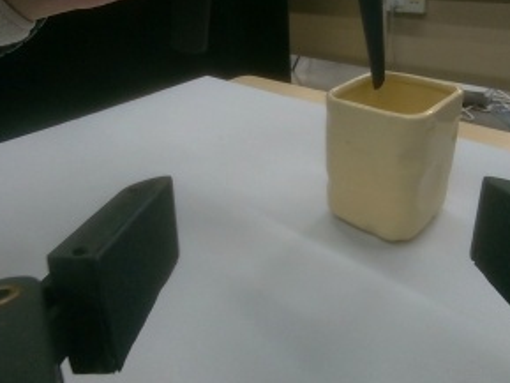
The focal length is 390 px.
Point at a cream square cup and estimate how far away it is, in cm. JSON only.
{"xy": [392, 124], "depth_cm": 24.8}
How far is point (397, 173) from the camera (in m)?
0.264
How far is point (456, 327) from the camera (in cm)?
23.4
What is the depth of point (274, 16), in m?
1.176
